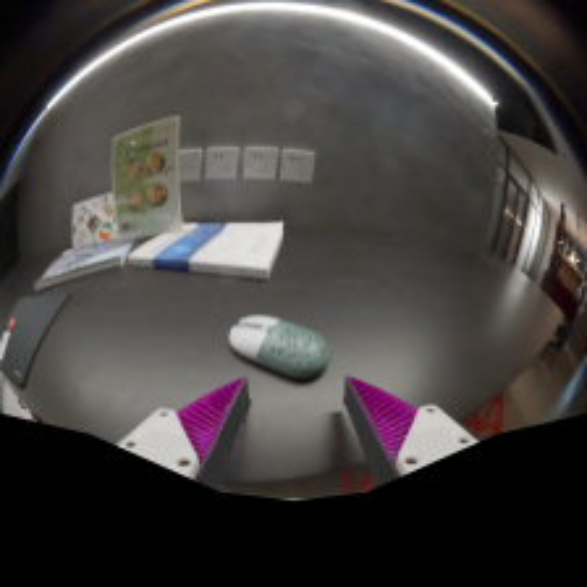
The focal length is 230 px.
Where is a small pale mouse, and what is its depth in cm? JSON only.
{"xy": [294, 352], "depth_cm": 21.0}
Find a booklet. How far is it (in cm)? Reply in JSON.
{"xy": [237, 250], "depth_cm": 41.6}
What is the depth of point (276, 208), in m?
0.61
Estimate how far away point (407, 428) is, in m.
0.08
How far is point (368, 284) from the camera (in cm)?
40.8
